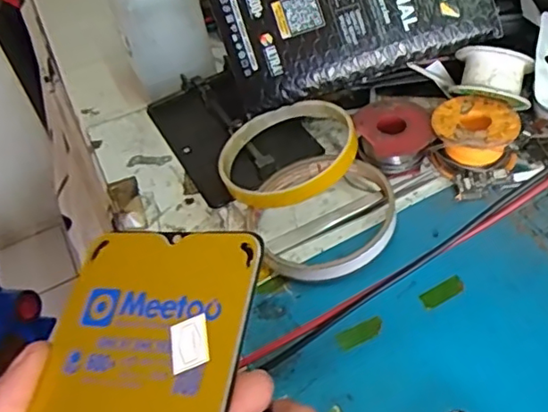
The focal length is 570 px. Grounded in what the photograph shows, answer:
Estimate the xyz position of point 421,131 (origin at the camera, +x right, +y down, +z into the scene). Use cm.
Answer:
(9.0, -4.5, 33.9)

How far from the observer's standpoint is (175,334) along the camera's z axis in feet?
0.643

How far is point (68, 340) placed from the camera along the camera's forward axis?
21.4cm

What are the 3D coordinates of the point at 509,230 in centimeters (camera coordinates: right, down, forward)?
(13.2, 1.5, 30.8)

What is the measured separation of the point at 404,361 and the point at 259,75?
0.649 ft

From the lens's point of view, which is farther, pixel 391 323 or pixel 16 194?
pixel 16 194

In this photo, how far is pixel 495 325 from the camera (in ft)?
0.900

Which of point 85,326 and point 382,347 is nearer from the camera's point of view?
point 85,326

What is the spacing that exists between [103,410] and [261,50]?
0.234 metres

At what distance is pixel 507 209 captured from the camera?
0.250 m

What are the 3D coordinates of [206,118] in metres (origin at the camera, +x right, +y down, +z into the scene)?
(-0.045, -0.062, 0.415)

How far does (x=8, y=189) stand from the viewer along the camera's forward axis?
156.3 cm

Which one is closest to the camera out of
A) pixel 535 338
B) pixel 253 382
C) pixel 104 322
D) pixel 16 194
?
pixel 253 382

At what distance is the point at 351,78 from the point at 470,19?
0.085 metres

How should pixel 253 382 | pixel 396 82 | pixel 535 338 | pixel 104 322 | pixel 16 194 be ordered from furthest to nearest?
pixel 16 194 → pixel 396 82 → pixel 535 338 → pixel 104 322 → pixel 253 382

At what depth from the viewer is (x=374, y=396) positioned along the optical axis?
26.6cm

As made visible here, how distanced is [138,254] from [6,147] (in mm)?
1406

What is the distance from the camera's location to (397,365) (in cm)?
27.2

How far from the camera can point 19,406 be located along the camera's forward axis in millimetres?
210

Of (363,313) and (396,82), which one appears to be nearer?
(363,313)

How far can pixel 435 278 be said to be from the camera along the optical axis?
0.976 ft

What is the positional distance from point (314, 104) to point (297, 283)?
4.80 inches

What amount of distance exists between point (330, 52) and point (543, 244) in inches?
6.82
